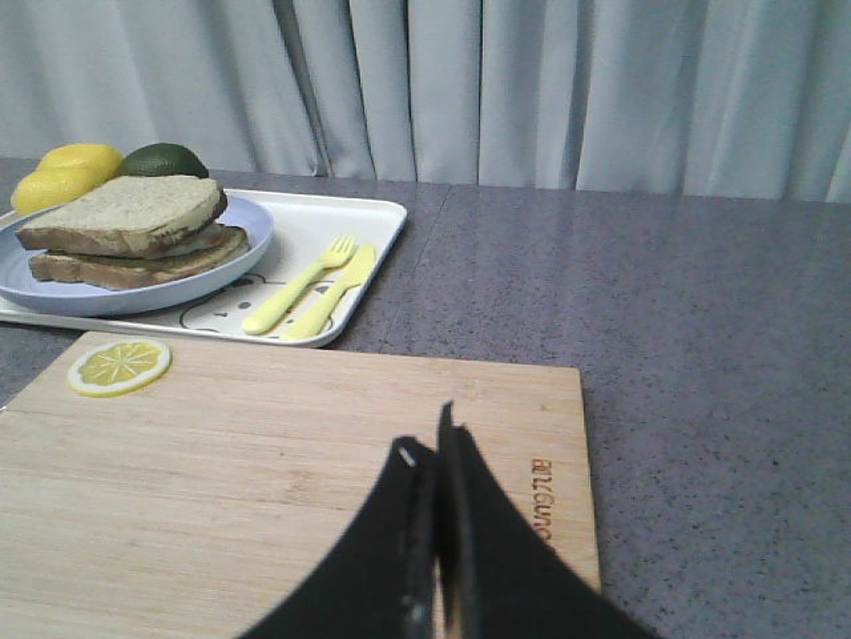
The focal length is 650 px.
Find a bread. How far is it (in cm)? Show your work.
Position in the image: (130, 216)
Opposite edges: (33, 219), (219, 214)
Span in pixels = √((219 - 33)² + (219 - 214)²) = 186 px
Physical span ≈ 15.1 cm
Depth = focal length × physical span / span in pixels = 650 × 15.1 / 186 = 52.8 cm
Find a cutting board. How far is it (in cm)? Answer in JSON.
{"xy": [166, 509], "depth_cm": 31.4}
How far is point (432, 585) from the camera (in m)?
0.08
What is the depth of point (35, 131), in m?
0.82
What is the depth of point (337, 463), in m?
0.34
